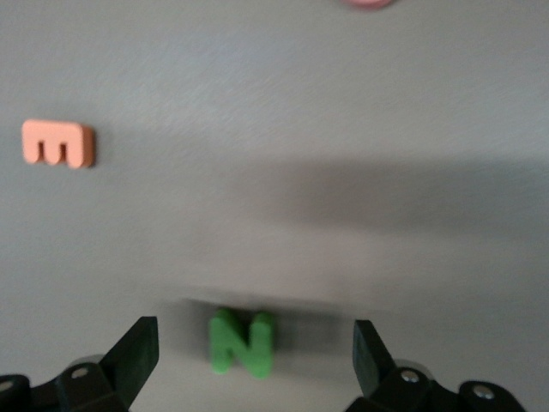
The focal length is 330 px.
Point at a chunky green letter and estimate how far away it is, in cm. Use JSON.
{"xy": [227, 335], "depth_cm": 16.2}
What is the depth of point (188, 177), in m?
0.158
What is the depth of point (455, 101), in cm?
13.6
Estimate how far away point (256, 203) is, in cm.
15.6
